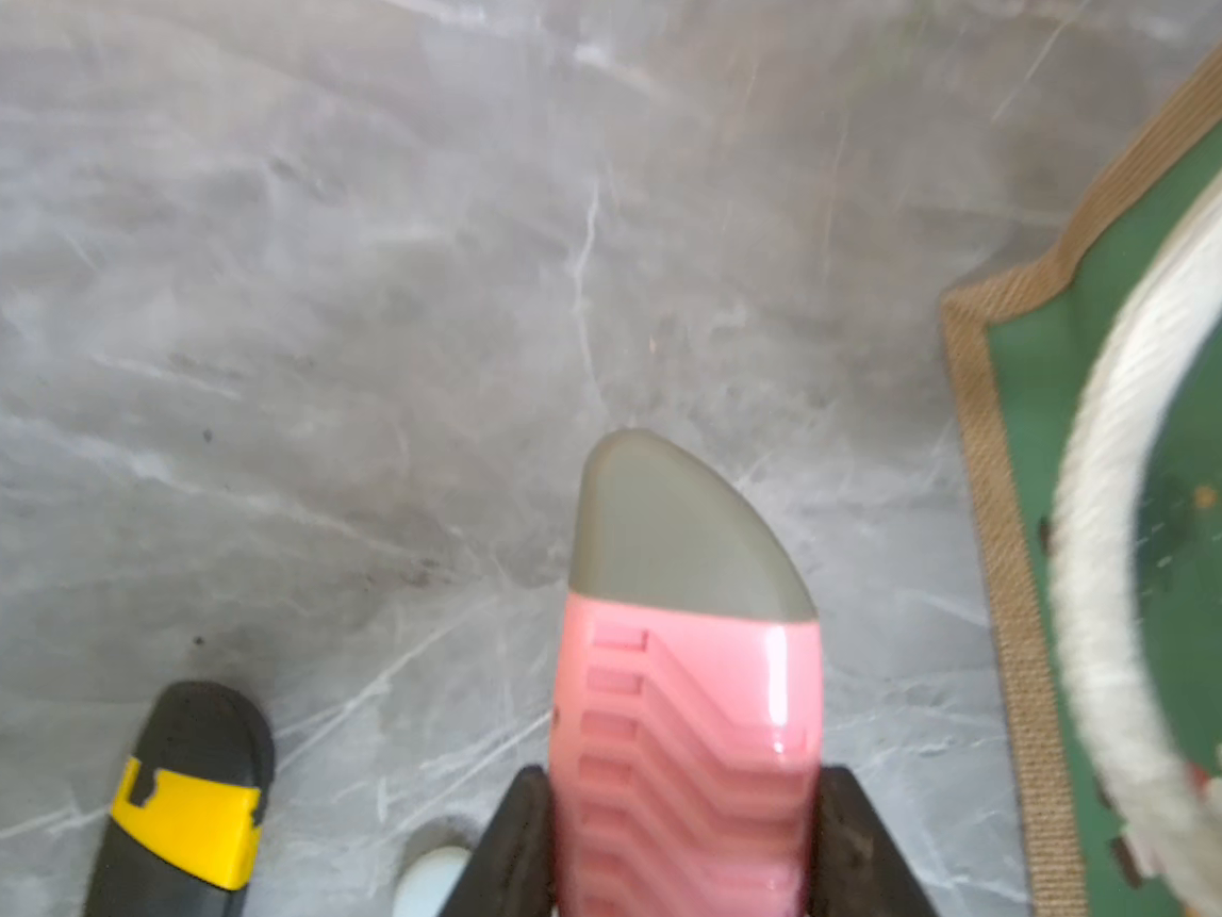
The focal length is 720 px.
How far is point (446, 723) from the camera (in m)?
0.222
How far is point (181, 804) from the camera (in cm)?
19.5
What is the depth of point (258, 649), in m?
0.225
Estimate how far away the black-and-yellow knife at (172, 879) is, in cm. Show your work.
Physical span ≈ 4.0 cm
Edge pixels: (97, 858), (242, 899)
Span in the image = √((242 − 97)² + (899 − 858)²) = 151 px
Depth = focal length × physical span / span in the image = 720 × 4.0 / 151 = 19.1 cm
